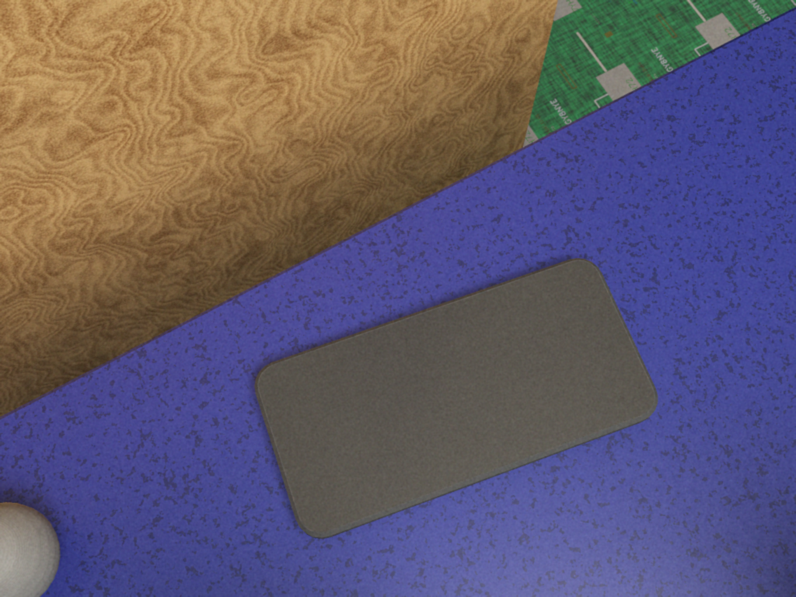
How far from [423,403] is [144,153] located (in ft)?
1.050

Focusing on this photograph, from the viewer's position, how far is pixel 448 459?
373 millimetres

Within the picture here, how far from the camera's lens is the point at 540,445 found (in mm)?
374

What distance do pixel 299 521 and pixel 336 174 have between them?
452 millimetres

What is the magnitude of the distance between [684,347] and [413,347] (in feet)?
0.373

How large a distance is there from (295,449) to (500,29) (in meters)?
0.442

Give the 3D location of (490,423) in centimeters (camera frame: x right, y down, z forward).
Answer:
(3.7, 5.0, 37.7)

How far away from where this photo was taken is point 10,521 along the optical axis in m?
0.340

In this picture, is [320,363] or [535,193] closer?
[320,363]

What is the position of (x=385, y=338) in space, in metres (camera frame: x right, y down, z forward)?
(-0.005, 0.016, 0.390)

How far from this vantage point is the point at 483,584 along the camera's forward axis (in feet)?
1.196

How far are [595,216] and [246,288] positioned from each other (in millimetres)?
517

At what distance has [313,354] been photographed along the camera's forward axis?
388 millimetres

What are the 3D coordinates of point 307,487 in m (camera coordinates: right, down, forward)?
(-0.035, 0.073, 0.369)

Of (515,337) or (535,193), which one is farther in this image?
(535,193)

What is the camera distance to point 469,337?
1.278 feet

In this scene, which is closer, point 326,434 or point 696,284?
point 326,434

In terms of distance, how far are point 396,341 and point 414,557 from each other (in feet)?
0.282

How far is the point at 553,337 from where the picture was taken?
389 mm

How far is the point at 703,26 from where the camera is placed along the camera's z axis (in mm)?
1449

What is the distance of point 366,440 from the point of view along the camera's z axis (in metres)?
0.375
